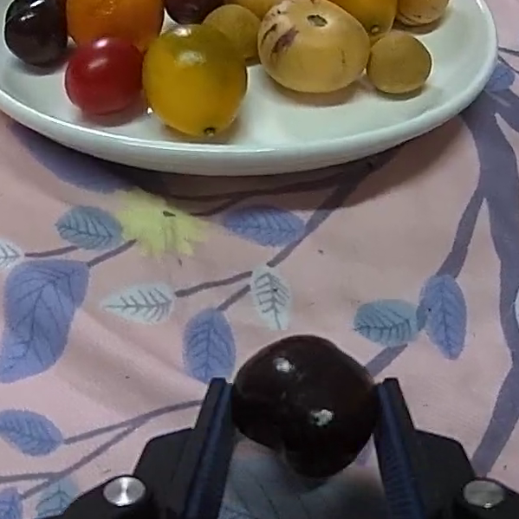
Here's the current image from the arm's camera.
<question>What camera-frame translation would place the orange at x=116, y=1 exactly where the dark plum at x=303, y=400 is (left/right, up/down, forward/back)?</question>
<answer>7.7 centimetres to the right; 13.5 centimetres down; 8.3 centimetres back</answer>
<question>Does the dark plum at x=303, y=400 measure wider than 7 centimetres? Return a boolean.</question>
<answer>false</answer>
